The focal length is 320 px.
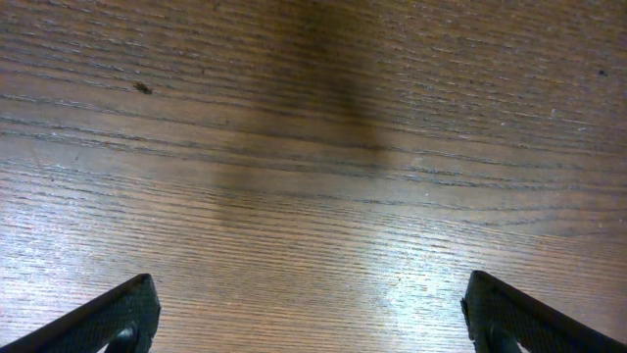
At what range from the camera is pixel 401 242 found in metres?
0.131

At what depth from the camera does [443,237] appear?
0.433ft

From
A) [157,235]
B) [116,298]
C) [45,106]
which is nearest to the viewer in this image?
[116,298]

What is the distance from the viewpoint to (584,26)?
0.106 metres

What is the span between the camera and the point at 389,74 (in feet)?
0.345

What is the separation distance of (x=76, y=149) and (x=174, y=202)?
0.114ft

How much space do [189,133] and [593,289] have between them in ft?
0.642

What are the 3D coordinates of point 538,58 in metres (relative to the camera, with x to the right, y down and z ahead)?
(0.077, -0.041, 0.109)

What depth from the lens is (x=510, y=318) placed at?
0.074 metres

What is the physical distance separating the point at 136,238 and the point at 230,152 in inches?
1.94

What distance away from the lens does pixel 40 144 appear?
101 millimetres

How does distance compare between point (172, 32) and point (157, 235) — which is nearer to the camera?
point (172, 32)

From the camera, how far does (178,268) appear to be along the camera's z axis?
0.124 metres

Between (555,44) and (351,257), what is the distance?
0.106 metres

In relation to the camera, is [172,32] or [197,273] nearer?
[172,32]

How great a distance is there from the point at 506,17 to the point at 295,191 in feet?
0.299

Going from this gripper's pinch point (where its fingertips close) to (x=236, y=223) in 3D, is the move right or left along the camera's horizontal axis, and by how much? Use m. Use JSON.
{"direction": "left", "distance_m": 0.028}

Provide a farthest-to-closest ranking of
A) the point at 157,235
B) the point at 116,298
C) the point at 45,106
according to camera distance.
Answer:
1. the point at 157,235
2. the point at 45,106
3. the point at 116,298

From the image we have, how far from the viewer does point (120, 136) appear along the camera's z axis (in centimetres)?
10.3

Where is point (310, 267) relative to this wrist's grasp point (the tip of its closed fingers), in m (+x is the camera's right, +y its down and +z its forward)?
(-0.001, 0.003, 0.035)

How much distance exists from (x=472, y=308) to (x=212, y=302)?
9.8 cm

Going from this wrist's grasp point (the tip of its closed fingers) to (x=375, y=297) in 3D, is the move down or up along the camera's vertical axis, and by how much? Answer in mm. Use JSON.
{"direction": "down", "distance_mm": 19}

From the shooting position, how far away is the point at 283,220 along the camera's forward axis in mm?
121

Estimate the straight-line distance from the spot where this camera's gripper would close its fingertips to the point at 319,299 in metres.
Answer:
0.046

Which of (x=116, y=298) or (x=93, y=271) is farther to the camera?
(x=93, y=271)

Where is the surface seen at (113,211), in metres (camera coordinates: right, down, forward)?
(-0.072, 0.012, 0.112)

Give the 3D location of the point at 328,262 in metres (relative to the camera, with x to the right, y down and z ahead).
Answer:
(0.006, 0.035, 0.130)
